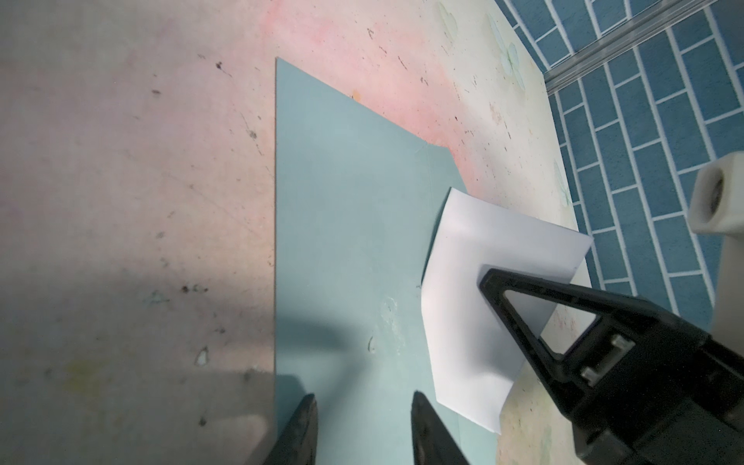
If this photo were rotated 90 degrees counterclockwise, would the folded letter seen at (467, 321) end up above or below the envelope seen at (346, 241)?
above
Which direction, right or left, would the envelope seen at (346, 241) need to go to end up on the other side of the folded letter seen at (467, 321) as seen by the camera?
right
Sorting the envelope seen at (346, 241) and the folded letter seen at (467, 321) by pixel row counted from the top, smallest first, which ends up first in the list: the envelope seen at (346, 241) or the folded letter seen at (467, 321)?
the envelope
